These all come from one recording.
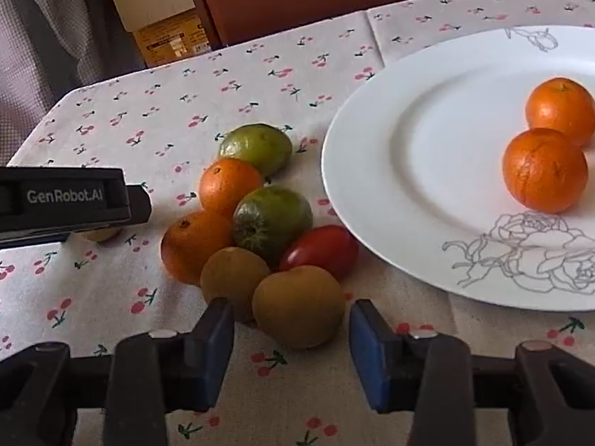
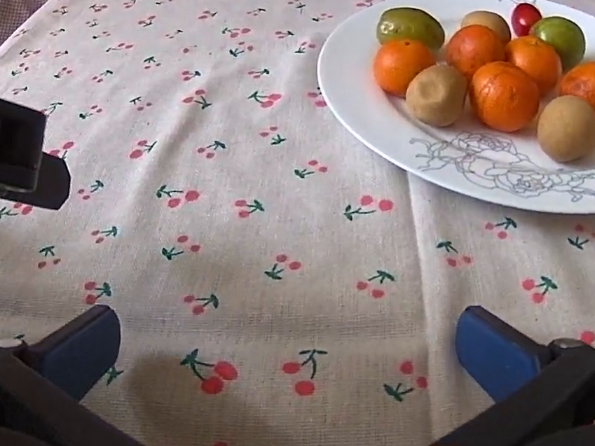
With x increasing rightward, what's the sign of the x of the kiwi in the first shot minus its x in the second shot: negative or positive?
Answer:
negative
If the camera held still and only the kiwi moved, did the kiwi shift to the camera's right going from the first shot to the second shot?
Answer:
yes
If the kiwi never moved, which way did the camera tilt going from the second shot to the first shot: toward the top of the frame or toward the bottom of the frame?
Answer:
toward the top of the frame
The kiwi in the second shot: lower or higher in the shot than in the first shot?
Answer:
higher
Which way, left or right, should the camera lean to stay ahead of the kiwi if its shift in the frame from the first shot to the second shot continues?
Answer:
right
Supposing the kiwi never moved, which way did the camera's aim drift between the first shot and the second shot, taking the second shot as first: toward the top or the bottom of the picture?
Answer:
the top
